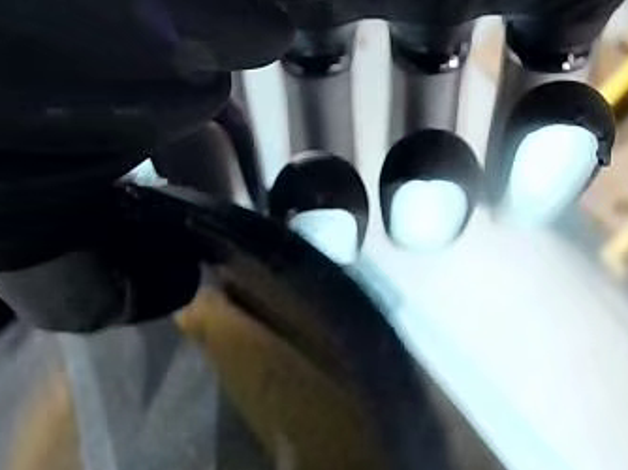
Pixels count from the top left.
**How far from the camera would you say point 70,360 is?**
11.2cm

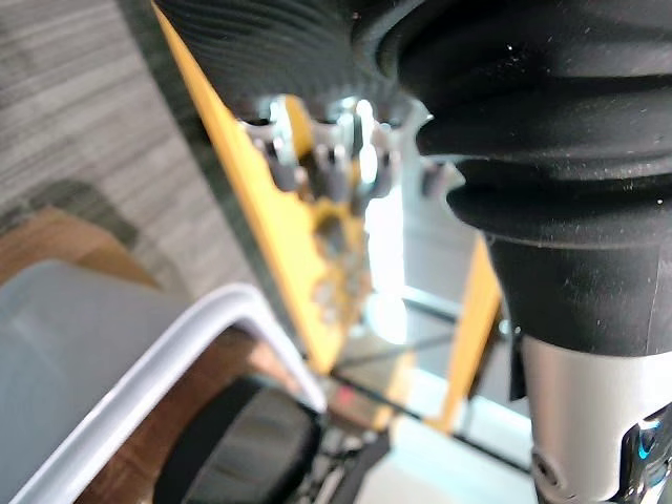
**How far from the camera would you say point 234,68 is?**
8.5cm

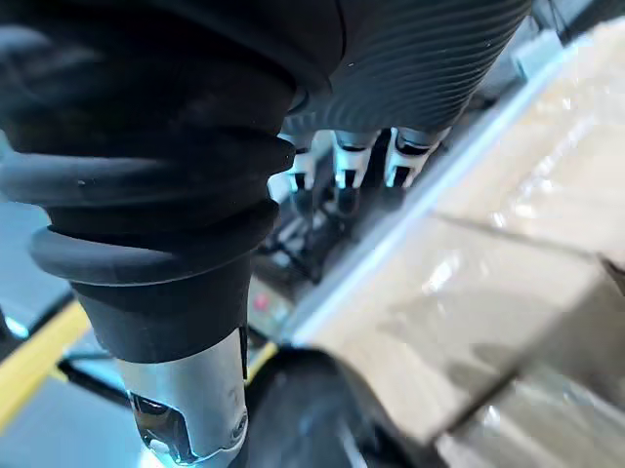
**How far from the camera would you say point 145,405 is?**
7.6cm

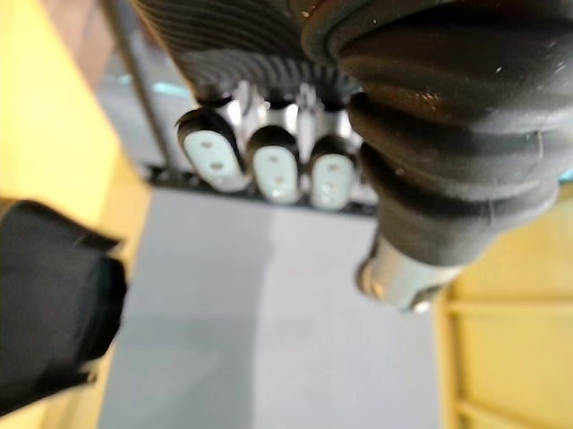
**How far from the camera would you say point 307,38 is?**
6.3cm

